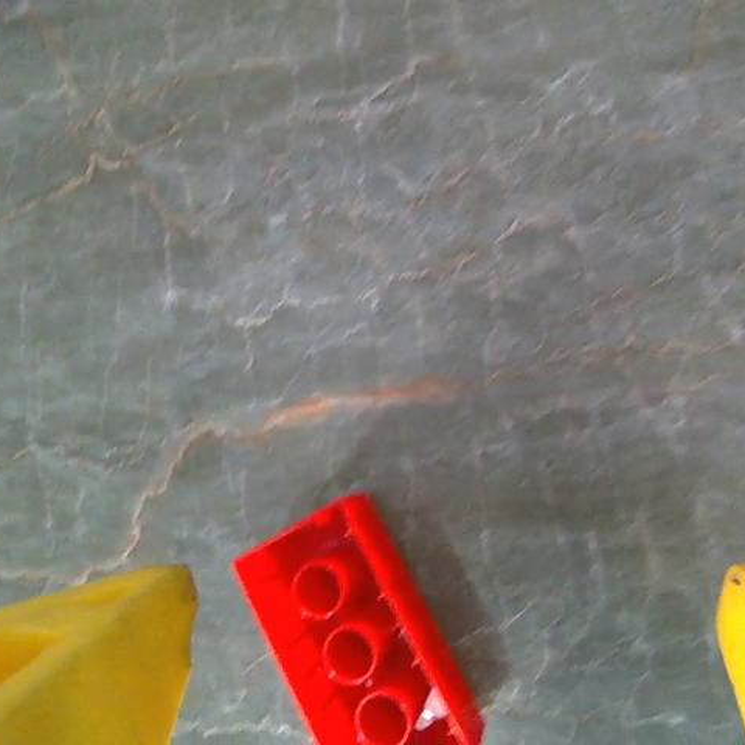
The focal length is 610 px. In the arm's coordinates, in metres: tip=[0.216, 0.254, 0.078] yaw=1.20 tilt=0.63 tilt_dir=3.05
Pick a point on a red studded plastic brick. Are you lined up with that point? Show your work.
Red studded plastic brick: at (365, 658)
Where the gripper would land, going straight down: (506, 541)
Error right in the image ≈ -0.032 m
Error up in the image ≈ -0.026 m
Image right, in the arm's axes = (cos(yaw), sin(yaw)) = (cos(1.20), sin(1.20)) = (0.362, 0.932)
Image up, in the arm's axes = (-sin(yaw), cos(yaw)) = (-0.932, 0.362)
Move = error right × image right + error up × image up = -0.032 × (0.362, 0.932) + (-0.026) × (-0.932, 0.362) = (0.013, -0.039) m
New position = tip + move = (0.216, 0.254) + (0.013, -0.039) = (0.229, 0.215) m
Distance to move = √(0.013² + (-0.039)²) = 0.041 m
Lined up (within 0.02 m)? 0.041 ≥ 0.02, so no
